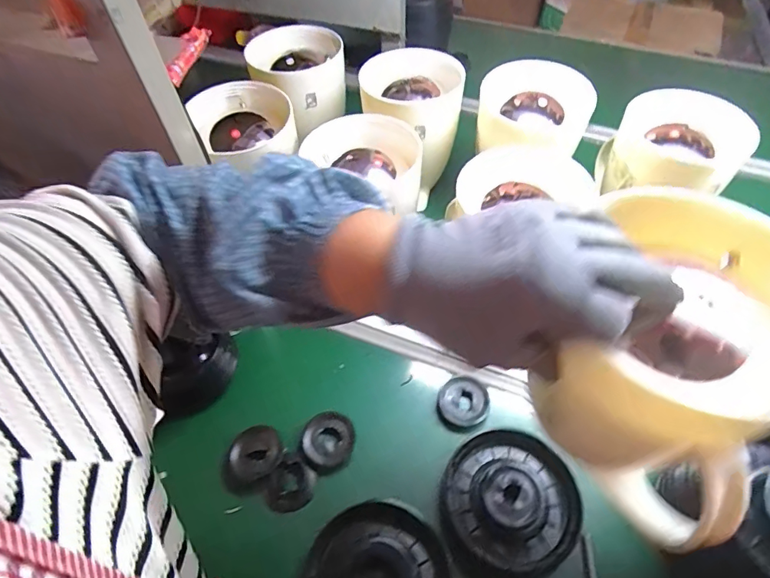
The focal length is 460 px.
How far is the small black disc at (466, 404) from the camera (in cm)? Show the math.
Edges: (462, 376), (462, 432)
Physical size ≈ 6.8 cm
Size in the image = 432 - 376 = 56 px
Distance from the camera = focal length · physical size / size in the image = 460 · 6.8 / 56 = 55.9 cm
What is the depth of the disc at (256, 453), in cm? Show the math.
Edges: (253, 426), (252, 484)
Physical size ≈ 6.6 cm
Size in the image = √((253 - 252)² + (484 - 426)²) = 58 px
Distance from the camera = focal length · physical size / size in the image = 460 · 6.6 / 58 = 52.3 cm
